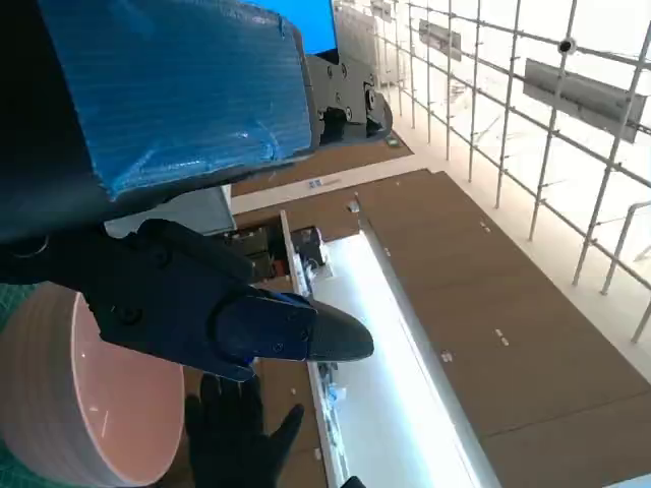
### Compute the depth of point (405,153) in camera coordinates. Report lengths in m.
4.13m.

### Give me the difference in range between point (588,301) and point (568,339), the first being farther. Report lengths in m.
0.34m.

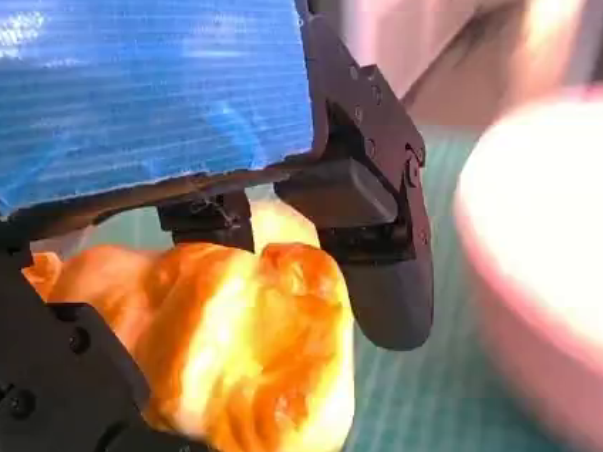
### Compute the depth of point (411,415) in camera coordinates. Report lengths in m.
0.24m.

